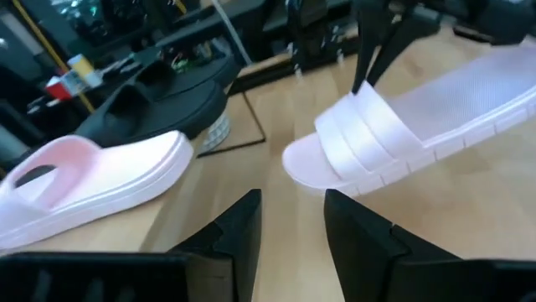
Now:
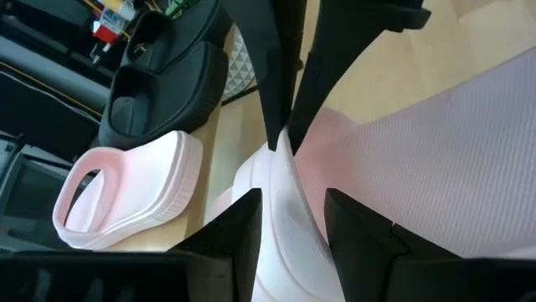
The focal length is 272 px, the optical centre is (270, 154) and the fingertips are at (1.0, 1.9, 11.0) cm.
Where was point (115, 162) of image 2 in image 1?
[81, 160]
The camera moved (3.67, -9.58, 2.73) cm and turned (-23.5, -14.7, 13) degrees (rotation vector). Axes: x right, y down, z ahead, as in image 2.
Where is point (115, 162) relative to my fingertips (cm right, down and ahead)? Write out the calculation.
In image 1: (81, 160)
Lens distortion: small
With the camera's turn undone = (81, 160) rotated by (23.5, 14.7, -13) degrees = (158, 83)
Shift in y = 83 − 162 = -79 px
Pixels from centre = 83 − 154 = -71 px
Depth = (focal length × move down − pixels from centre × move ahead) / shift = (272 × (-9.58) − (-71) × 2.73) / (-79) = (-2605.76 − (-193.83)) / (-79) = -2411.93 / (-79) = 30.5 cm
Right of the camera = (x − centre x) × depth / focal length = (115 − 270) × 30.5 / 272 = -17.4 cm
Down from the camera = (y − centre y) × depth / focal length = (162 − 154) × 30.5 / 272 = 0.9 cm
Offset = (right, down, depth) − fingertips = (-17.4, 0.9, 30.5) − (1.0, 1.9, 11.0) = (-18.4, -1.0, 19.5) cm
Between the fingers? no
